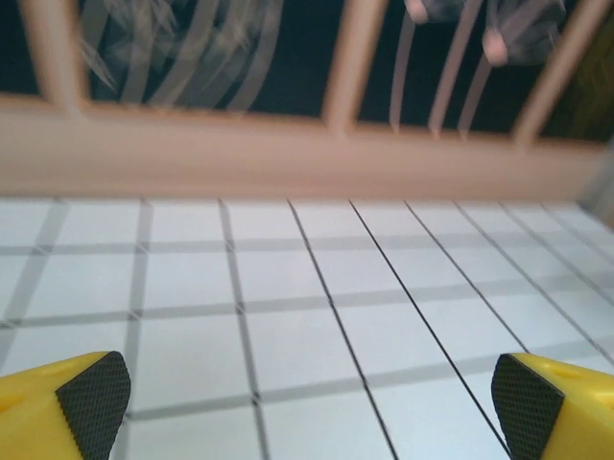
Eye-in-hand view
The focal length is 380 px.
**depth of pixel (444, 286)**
0.477 m.

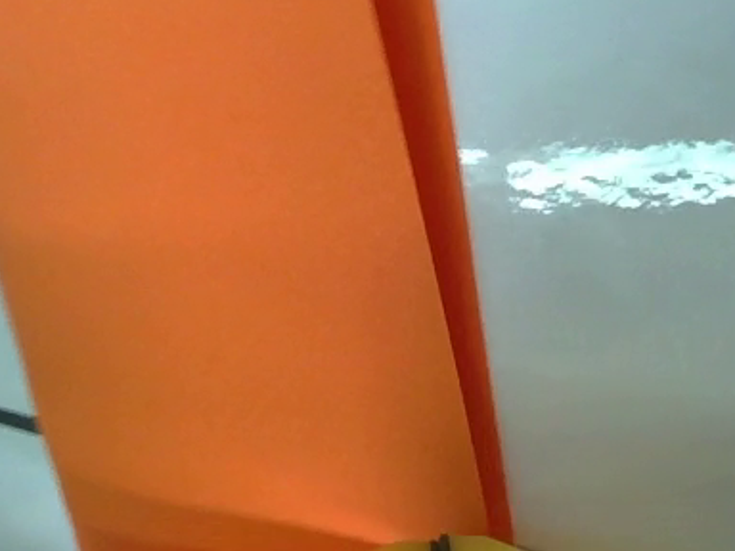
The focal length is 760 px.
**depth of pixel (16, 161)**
0.138 m.

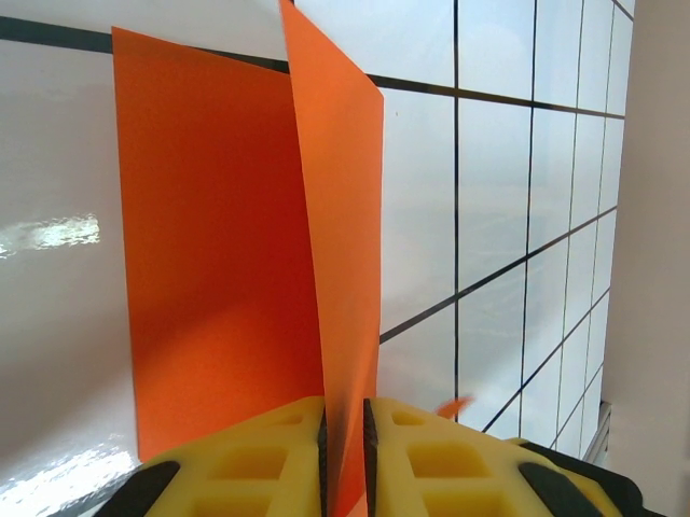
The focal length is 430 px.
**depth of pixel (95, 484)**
0.098 m.

